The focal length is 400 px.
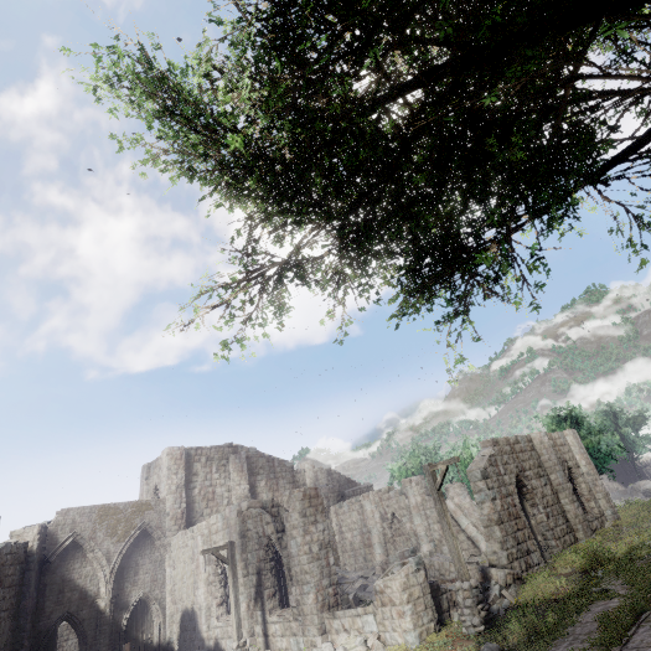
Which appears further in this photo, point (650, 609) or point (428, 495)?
point (428, 495)

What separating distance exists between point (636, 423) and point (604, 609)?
71.5 metres

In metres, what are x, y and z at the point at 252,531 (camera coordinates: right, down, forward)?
(-3.60, 10.19, 20.36)

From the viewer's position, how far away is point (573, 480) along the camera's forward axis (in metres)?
25.0

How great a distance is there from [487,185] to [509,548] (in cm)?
1869

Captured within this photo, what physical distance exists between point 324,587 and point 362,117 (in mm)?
17743

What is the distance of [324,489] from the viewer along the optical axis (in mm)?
37162

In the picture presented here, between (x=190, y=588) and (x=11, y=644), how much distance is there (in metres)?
8.23

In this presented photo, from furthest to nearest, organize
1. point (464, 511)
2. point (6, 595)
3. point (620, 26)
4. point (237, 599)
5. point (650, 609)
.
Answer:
point (464, 511) > point (6, 595) > point (237, 599) > point (650, 609) > point (620, 26)

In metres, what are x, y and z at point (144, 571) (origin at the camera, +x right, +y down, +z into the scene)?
(-11.33, 15.37, 26.08)

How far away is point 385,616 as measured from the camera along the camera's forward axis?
13.2 metres

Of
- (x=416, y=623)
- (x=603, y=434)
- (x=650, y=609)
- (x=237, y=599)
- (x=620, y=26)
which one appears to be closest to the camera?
(x=620, y=26)

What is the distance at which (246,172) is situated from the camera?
4.59 metres

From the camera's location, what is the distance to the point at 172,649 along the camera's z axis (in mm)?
24910

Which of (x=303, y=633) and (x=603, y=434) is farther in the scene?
(x=603, y=434)

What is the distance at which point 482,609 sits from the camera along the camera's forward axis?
12.2 m

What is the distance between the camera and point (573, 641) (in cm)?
911

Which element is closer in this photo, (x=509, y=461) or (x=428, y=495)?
(x=509, y=461)

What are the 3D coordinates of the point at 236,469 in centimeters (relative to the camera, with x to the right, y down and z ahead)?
(-709, 1143, 3258)

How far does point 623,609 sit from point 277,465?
28494 mm

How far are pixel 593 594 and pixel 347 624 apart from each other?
8.16 metres

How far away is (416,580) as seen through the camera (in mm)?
13297

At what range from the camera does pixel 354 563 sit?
33.7 meters
